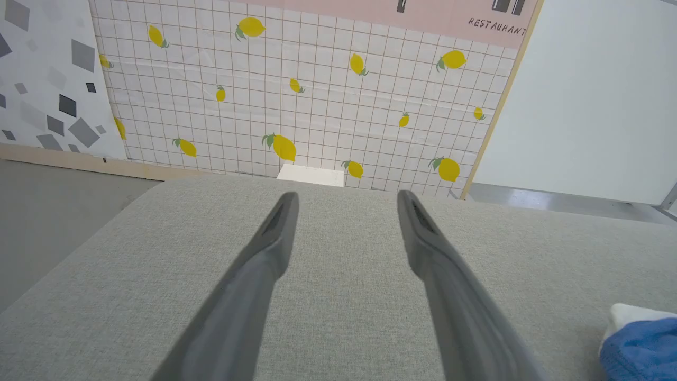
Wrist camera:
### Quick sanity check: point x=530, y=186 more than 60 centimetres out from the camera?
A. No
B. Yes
B

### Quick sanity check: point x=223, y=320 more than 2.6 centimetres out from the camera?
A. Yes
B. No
A

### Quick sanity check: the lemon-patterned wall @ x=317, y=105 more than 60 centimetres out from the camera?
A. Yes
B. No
A

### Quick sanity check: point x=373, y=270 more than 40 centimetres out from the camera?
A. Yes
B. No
B

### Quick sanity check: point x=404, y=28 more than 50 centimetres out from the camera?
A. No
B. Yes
B

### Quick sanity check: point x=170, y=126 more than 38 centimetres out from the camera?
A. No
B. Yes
B

